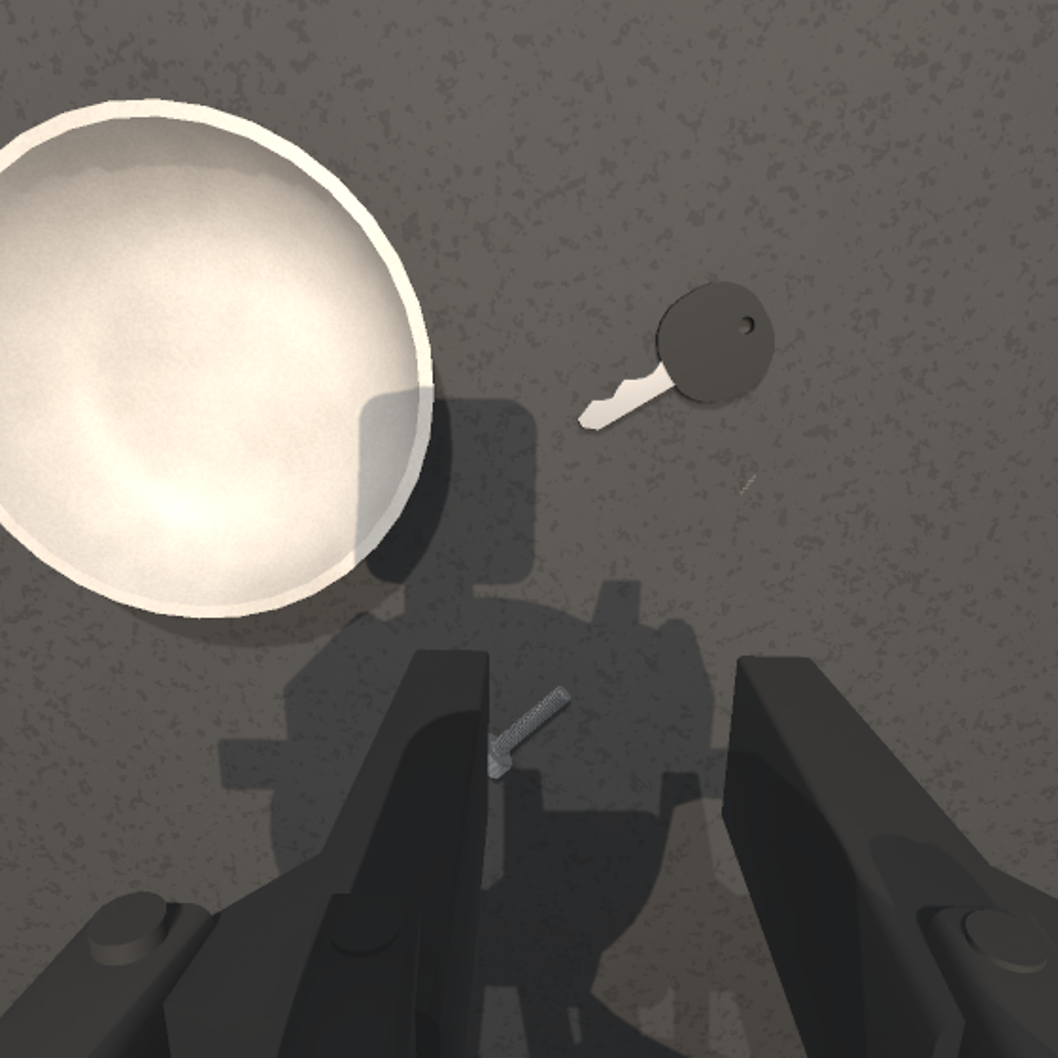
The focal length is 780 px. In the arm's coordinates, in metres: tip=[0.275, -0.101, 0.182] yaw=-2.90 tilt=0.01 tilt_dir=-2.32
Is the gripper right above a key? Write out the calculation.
Key: pixel (698, 352)
Going straight down, the gripper lands at: (570, 515)
Offset right in the image ≈ 0.028 m
Offset up in the image ≈ 0.040 m
Image right, in the arm's axes = (cos(yaw), sin(yaw)) = (cos(-2.90), sin(-2.90)) = (-0.971, -0.239)
Image up, in the arm's axes = (-sin(yaw), cos(yaw)) = (0.239, -0.971)
Move = offset right × image right + offset up × image up = 0.028 × (-0.971, -0.239) + 0.040 × (0.239, -0.971) = (-0.018, -0.046) m
New position = tip + move = (0.275, -0.101) + (-0.018, -0.046) = (0.257, -0.147) m
Length of the move = √((-0.018)² + (-0.046)²) = 0.049 m
Lined up (within 0.02 m)? 0.049 ≥ 0.02, so no
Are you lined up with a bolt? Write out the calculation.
Bolt: pixel (522, 730)
Going straight down, the gripper lands at: (570, 515)
Offset right in the image ≈ -0.011 m
Offset up in the image ≈ -0.058 m
Image right, in the arm's axes = (cos(yaw), sin(yaw)) = (cos(-2.90), sin(-2.90)) = (-0.971, -0.239)
Image up, in the arm's axes = (-sin(yaw), cos(yaw)) = (0.239, -0.971)
Move = offset right × image right + offset up × image up = -0.011 × (-0.971, -0.239) + (-0.058) × (0.239, -0.971) = (-0.003, 0.059) m
New position = tip + move = (0.275, -0.101) + (-0.003, 0.059) = (0.272, -0.042) m
Length of the move = √((-0.003)² + 0.059²) = 0.059 m
Lined up (within 0.02 m)? 0.059 ≥ 0.02, so no
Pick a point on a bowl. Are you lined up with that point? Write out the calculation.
Bowl: pixel (199, 361)
Going straight down, the gripper lands at: (570, 515)
Offset right in the image ≈ -0.090 m
Offset up in the image ≈ 0.038 m
Image right, in the arm's axes = (cos(yaw), sin(yaw)) = (cos(-2.90), sin(-2.90)) = (-0.971, -0.239)
Image up, in the arm's axes = (-sin(yaw), cos(yaw)) = (0.239, -0.971)
Move = offset right × image right + offset up × image up = -0.090 × (-0.971, -0.239) + 0.038 × (0.239, -0.971) = (0.096, -0.015) m
New position = tip + move = (0.275, -0.101) + (0.096, -0.015) = (0.371, -0.116) m
Length of the move = √(0.096² + (-0.015)²) = 0.097 m
Lined up (within 0.02 m)? 0.097 ≥ 0.02, so no
